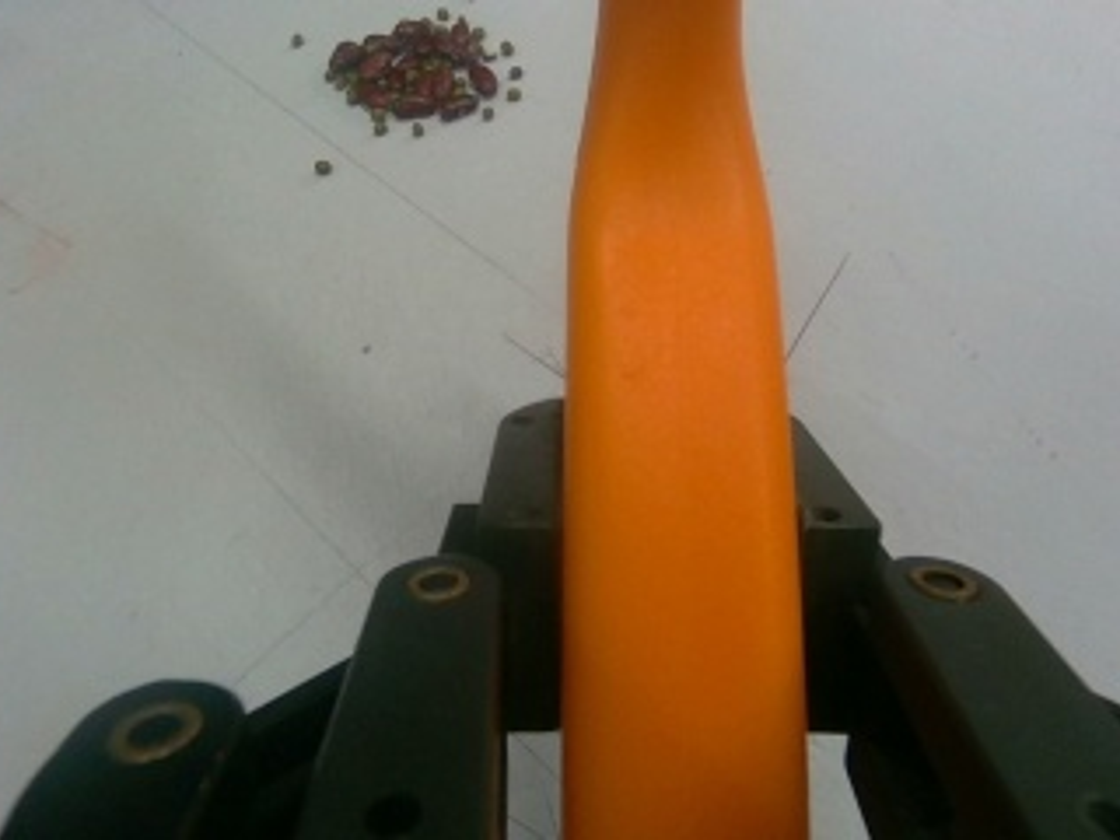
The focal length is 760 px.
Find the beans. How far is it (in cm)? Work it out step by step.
Pixel: (414, 71)
Opposite edges: (343, 90), (494, 60)
Size in pixels = sqrt((494 - 343)**2 + (90 - 60)**2) = 154 px
Real size ~ 5.6 cm
Distance = focal length * real size / size in pixels = 760 * 5.6 / 154 = 27.6 cm
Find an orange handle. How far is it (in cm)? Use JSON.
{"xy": [684, 435], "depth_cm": 7.6}
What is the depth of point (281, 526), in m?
0.197
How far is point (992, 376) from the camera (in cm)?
22.0
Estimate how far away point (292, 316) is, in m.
0.228
